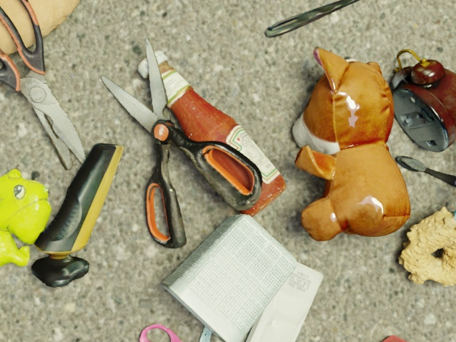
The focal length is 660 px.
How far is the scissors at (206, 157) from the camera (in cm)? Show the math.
Edge pixels: (146, 57), (261, 193)
Physical span across the line of sight ≈ 18.8 cm
Span in the image = √((261 - 146)² + (193 - 57)²) = 178 px
Depth = focal length × physical span / span in the image = 660 × 18.8 / 178 = 69.7 cm
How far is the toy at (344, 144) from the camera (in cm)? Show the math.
Edge pixels: (334, 53), (354, 234)
Physical span across the line of sight ≈ 19.4 cm
Span in the image = √((354 - 334)² + (234 - 53)²) = 182 px
Depth = focal length × physical span / span in the image = 660 × 19.4 / 182 = 70.4 cm
